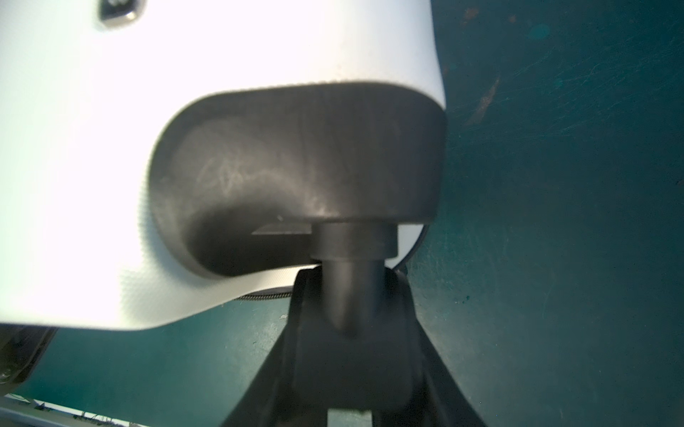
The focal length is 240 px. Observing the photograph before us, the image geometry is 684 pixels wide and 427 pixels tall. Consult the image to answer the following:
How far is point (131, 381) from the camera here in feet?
0.94

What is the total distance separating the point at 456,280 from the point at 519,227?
72mm

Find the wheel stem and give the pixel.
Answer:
[352, 273]

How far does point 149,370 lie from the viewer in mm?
282

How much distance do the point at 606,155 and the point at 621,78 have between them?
71 millimetres

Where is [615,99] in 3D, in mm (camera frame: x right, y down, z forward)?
(248, -85, 218)

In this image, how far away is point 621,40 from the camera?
0.22 m

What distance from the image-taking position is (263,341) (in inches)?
10.10

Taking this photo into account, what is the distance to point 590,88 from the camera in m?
0.22

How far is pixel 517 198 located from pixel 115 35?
27.8 cm

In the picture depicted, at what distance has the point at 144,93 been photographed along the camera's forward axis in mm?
63

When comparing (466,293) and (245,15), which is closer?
(245,15)

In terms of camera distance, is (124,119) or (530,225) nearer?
(124,119)

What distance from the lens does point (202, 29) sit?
0.204 ft

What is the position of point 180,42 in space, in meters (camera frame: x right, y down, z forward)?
(-0.043, -0.038, 0.062)

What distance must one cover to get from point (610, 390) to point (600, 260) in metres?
0.10

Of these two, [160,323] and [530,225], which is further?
[530,225]

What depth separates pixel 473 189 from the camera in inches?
9.16
